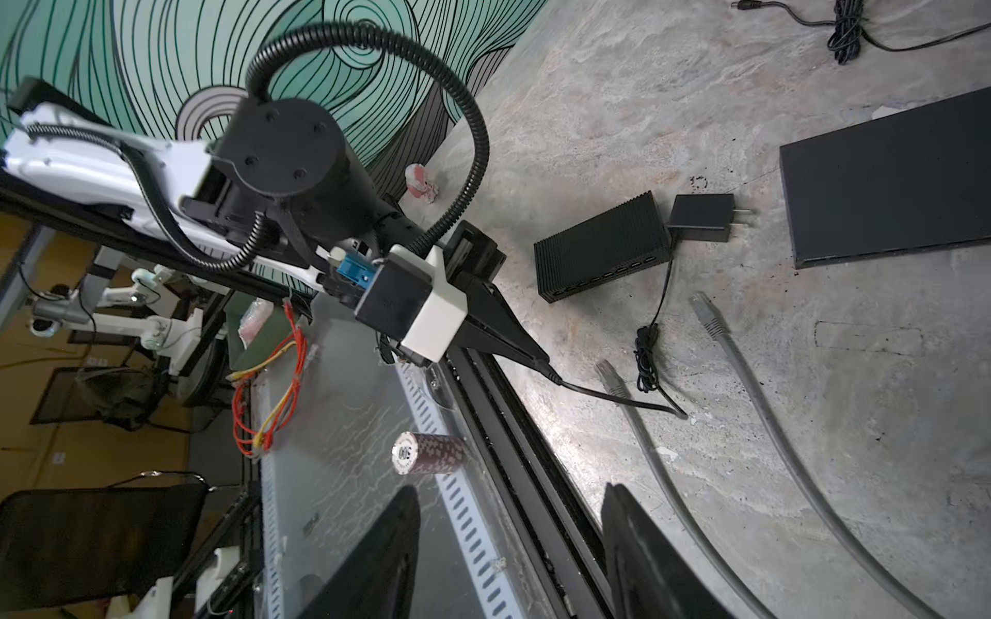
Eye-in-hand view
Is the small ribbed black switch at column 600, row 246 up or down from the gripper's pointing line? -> down
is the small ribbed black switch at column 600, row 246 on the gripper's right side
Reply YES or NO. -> YES
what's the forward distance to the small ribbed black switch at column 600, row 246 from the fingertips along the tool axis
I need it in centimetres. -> 29.1
